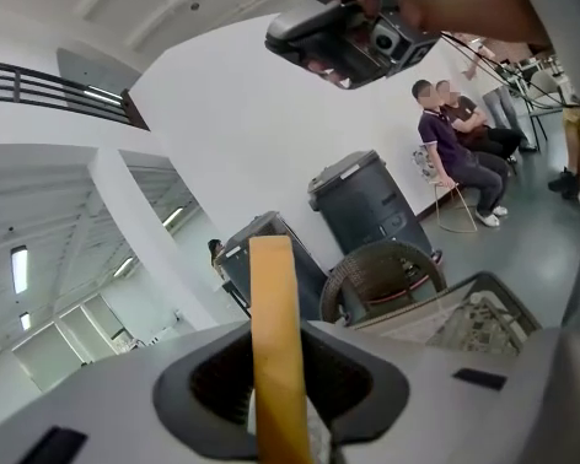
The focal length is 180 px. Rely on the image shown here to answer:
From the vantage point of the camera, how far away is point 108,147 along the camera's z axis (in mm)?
1066

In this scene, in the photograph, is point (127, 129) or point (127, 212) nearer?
point (127, 212)

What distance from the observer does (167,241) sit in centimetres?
127.4

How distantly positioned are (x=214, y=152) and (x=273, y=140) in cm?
66.7

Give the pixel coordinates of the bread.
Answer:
(275, 348)

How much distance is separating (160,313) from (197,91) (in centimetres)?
674.6

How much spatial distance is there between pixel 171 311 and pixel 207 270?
2.238m

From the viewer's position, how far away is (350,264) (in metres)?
0.930

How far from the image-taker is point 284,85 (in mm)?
1647

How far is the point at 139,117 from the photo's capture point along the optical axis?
68.36 inches

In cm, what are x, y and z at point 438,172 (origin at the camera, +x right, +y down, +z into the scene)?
(121.4, -47.9, 127.9)

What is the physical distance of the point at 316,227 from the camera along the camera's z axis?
2000 millimetres

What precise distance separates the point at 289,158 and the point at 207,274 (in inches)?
171.03

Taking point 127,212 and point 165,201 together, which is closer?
point 127,212

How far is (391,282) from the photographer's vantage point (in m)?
0.847

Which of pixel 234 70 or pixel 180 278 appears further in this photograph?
pixel 234 70

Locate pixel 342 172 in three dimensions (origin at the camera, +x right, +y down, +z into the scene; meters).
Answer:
(0.328, -0.369, 1.113)

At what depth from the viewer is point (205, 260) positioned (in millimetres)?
4890
